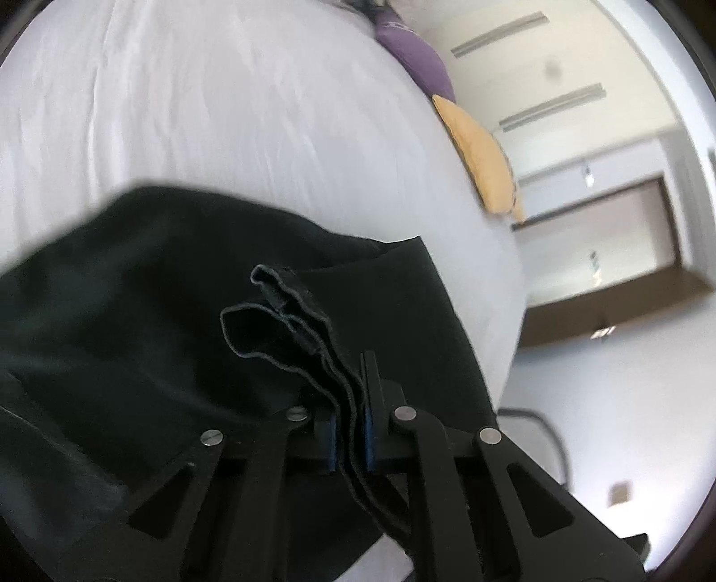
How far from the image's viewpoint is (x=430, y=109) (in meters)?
0.658

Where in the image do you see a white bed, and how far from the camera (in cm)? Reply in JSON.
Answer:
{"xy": [224, 112], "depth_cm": 18.3}

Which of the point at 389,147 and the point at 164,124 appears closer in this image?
the point at 164,124

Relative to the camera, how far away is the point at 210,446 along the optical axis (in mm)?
62

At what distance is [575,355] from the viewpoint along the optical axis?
67.60 inches

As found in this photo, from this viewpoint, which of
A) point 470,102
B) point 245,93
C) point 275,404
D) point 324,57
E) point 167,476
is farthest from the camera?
point 470,102

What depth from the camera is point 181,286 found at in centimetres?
13.8

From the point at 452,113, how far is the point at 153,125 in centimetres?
85.1

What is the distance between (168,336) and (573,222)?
11.280 ft

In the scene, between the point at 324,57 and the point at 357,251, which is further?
the point at 324,57

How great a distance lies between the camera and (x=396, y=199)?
13.59 inches

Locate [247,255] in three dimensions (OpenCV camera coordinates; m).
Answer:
(-0.068, -0.024, 0.171)

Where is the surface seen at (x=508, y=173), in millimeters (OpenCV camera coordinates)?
(501, -382, 716)

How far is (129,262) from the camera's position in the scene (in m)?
0.116

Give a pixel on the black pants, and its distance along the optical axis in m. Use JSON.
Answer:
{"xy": [134, 291], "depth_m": 0.118}

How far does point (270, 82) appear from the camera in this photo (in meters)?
0.232

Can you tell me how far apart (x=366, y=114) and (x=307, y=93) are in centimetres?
11.9

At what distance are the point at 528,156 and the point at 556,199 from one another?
59.0 centimetres

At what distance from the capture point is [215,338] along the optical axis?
14.5 cm
